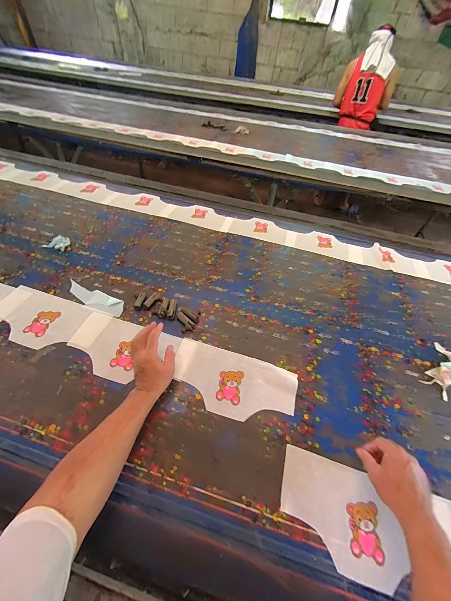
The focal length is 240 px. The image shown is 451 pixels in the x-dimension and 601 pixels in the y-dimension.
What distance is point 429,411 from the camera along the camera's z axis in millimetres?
632

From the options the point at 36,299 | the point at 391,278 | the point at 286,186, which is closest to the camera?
the point at 36,299

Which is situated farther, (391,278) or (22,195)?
(22,195)

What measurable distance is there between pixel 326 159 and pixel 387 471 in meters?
2.006

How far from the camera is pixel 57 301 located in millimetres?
745

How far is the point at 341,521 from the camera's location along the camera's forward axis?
1.561 feet

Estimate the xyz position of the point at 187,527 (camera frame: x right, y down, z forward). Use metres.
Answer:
(-0.072, 0.430, 0.463)

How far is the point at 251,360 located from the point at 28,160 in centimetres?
152.6

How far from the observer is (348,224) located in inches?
45.88

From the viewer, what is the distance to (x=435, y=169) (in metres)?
1.779

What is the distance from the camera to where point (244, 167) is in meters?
1.658

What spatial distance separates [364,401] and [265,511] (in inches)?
14.02

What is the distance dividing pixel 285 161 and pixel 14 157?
1524 millimetres

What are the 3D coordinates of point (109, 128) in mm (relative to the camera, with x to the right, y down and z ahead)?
(-862, -1287, 1819)

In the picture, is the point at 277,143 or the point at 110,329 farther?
the point at 277,143

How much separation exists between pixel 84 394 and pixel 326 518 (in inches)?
22.86

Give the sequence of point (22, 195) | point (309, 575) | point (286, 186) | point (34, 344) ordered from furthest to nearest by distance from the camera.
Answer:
point (286, 186), point (22, 195), point (34, 344), point (309, 575)

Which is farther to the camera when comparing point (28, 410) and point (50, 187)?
point (50, 187)

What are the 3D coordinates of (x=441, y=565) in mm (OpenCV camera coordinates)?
(295, 363, 334)

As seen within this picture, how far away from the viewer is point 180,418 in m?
0.566

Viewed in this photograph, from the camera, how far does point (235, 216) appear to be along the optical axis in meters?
1.139

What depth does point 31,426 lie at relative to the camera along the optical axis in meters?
0.531

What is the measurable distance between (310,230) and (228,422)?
926 mm
